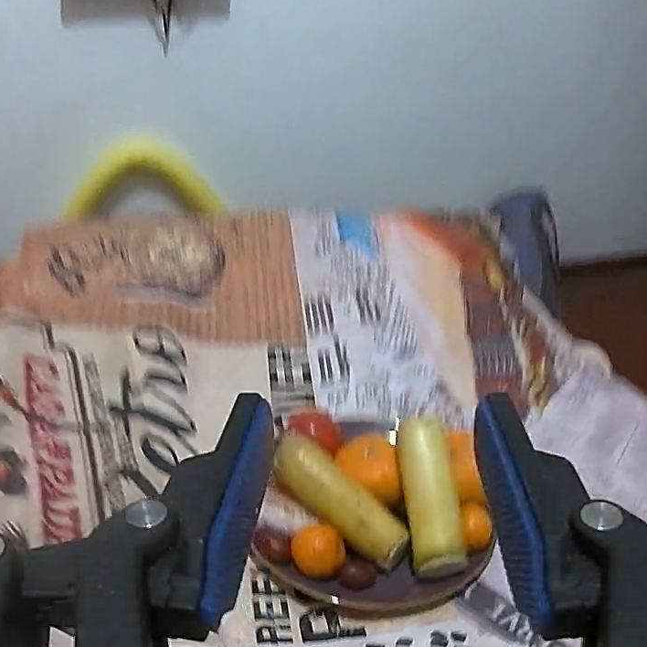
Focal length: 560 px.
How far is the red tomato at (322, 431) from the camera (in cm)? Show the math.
Real size ≈ 4.3 cm
Edges: (292, 414), (342, 442)
Size in the image = sqrt((342 - 292)^2 + (442 - 414)^2) = 57 px
Distance = focal length * real size / size in the image = 560 * 4.3 / 57 = 42.2 cm
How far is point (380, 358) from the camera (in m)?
0.565
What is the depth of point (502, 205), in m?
1.613
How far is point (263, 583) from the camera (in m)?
0.327
